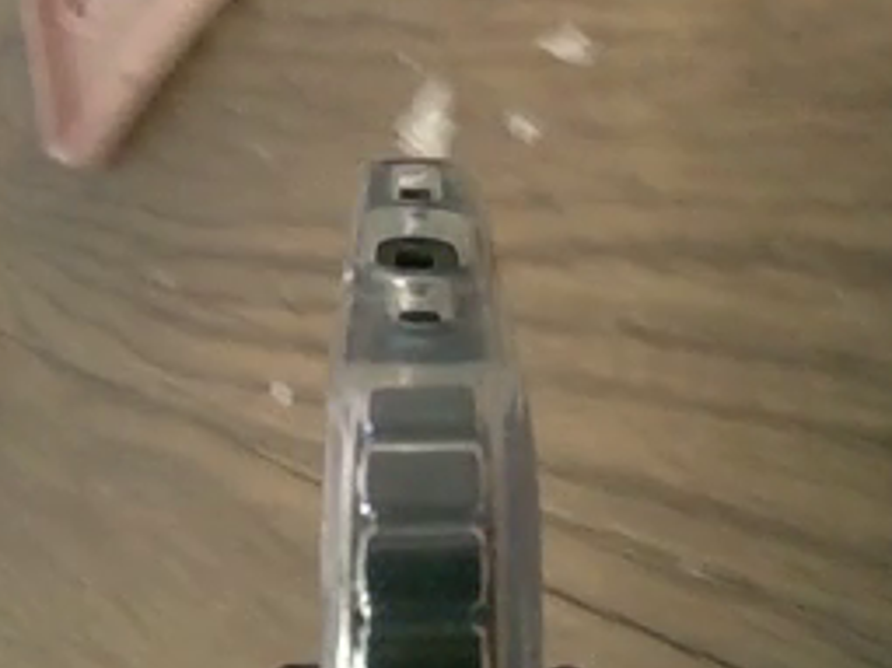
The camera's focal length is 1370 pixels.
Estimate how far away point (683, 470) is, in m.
0.207
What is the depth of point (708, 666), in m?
0.202
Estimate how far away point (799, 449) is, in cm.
19.0
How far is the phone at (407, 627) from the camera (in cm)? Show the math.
True size ≈ 1.2 cm
Endpoints: (323, 627), (540, 627)
Apparent size = 540 - 323 = 217 px
Distance from the camera = focal length * true size / apparent size = 1370 * 1.2 / 217 = 7.6 cm
